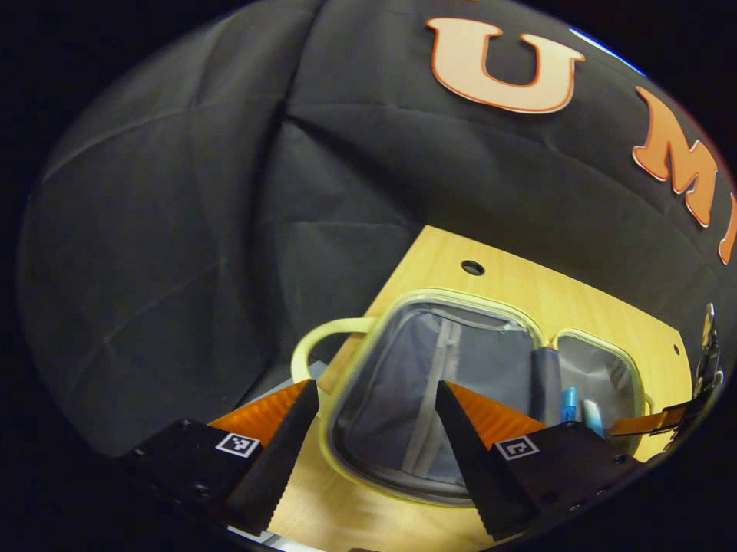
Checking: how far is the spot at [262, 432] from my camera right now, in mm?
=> Its depth is about 76 millimeters.
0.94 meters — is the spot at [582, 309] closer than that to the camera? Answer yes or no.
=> Yes.
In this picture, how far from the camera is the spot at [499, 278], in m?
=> Around 0.503 meters.
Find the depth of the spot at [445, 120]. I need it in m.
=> Roughly 0.414 meters from the viewpoint.
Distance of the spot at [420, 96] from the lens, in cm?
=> Somewhere near 39.1 centimeters.
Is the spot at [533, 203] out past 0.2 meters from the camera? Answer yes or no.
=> Yes.
